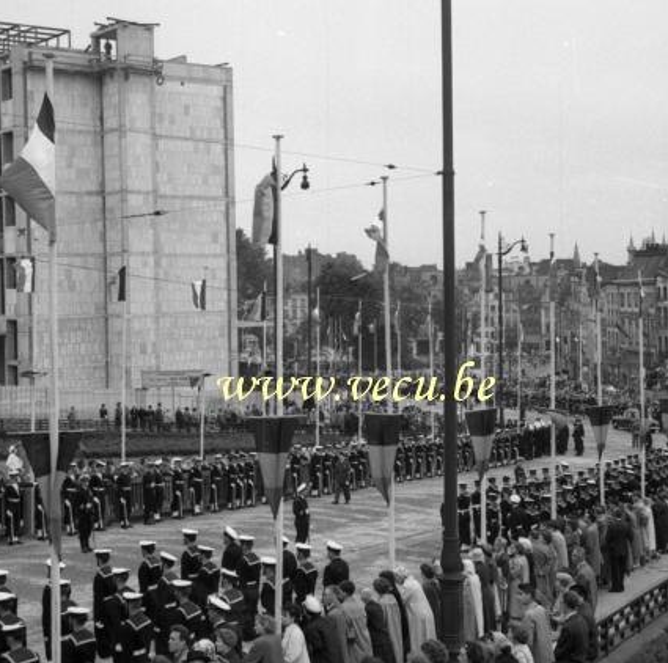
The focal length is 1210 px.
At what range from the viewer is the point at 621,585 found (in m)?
21.7

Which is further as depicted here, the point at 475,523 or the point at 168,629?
the point at 475,523

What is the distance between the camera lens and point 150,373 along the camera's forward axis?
6389 centimetres

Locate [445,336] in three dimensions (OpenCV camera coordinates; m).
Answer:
(1.36, 0.07, 14.74)

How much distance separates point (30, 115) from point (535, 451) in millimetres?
32974

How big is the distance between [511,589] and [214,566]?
14.1ft

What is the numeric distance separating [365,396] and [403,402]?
14322 millimetres

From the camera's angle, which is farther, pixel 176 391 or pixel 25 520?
pixel 176 391

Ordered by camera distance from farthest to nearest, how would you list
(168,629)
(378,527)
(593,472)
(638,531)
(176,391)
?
(176,391) > (593,472) > (378,527) > (638,531) > (168,629)

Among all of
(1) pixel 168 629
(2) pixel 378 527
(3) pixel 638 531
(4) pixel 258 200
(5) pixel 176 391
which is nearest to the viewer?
(1) pixel 168 629

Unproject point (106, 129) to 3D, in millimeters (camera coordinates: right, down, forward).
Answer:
(-12465, -11049, 66323)

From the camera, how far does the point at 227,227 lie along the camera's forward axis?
231ft

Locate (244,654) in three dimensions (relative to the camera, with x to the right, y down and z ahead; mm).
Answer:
(-1018, 3673, 13904)

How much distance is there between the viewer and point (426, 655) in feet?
35.1

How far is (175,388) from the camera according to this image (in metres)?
65.0

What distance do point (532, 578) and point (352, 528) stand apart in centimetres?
1058

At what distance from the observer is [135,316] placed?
2585 inches

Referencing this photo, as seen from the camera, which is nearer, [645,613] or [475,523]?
[645,613]

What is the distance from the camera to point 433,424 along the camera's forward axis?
52204 mm

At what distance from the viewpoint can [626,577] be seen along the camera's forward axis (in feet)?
76.8

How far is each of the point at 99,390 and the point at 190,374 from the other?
4787mm

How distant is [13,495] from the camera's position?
2550 centimetres

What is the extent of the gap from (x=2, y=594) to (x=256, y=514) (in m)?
18.4
